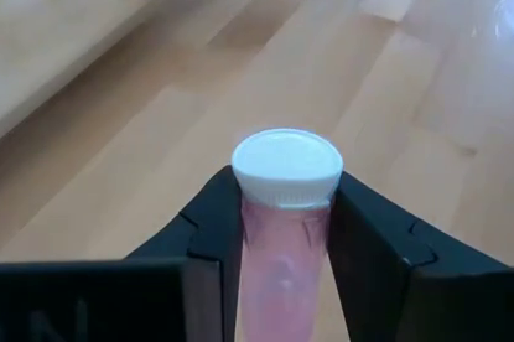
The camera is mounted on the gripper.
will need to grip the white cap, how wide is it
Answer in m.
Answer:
It measures about 0.025 m.
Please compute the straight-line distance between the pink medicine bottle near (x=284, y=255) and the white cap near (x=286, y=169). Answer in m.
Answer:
~0.021 m
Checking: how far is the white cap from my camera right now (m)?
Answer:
Looks like 0.092 m.
